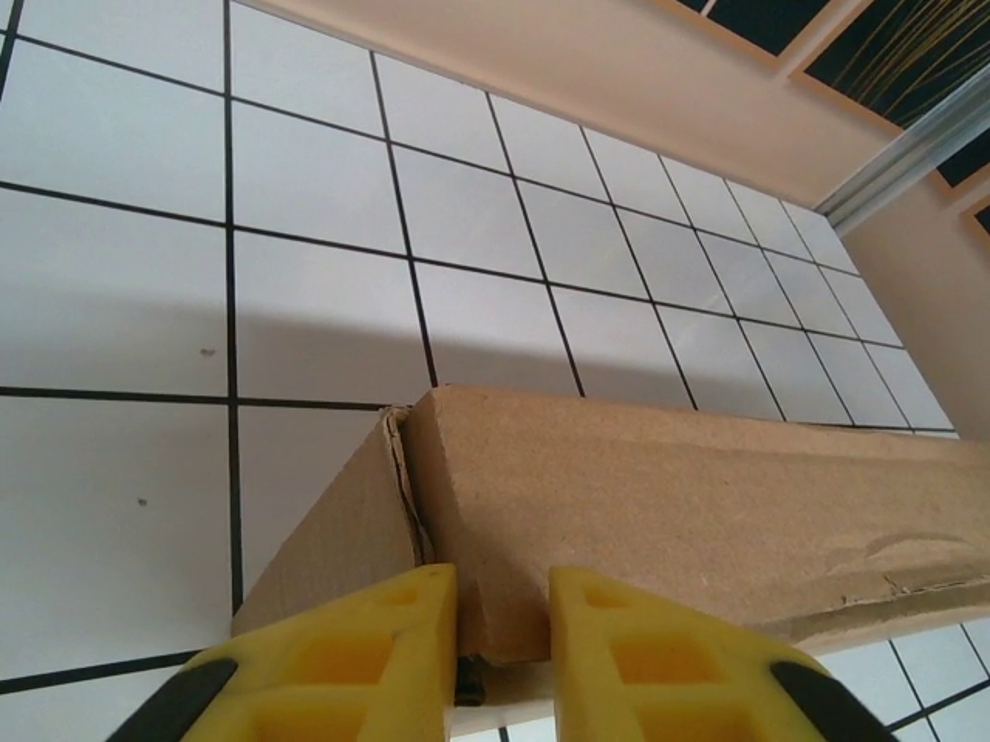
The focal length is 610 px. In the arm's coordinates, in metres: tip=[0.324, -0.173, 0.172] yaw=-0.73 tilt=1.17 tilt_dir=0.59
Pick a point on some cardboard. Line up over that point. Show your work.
Cardboard: pixel (815, 537)
Going straight down, the gripper lands at: (501, 597)
Gap right in the picture ~ 0.084 m
Gap up in the picture ~ 0.025 m
Picture right, in the arm's axes = (cos(yaw), sin(yaw)) = (cos(-0.73), sin(-0.73)) = (0.745, -0.667)
Picture up, in the arm's axes = (-sin(yaw), cos(yaw)) = (0.667, 0.745)
Move = gap right * picture right + gap up * picture up = 0.084 * (0.745, -0.667) + 0.025 * (0.667, 0.745) = (0.079, -0.037) m
Goal = tip + move = (0.324, -0.173) + (0.079, -0.037) = (0.403, -0.210) m
Length of the move = sqrt(0.079**2 + (-0.037)**2) = 0.087 m
Lined up before moving (within 0.02 m)? 0.087 >= 0.02, so no
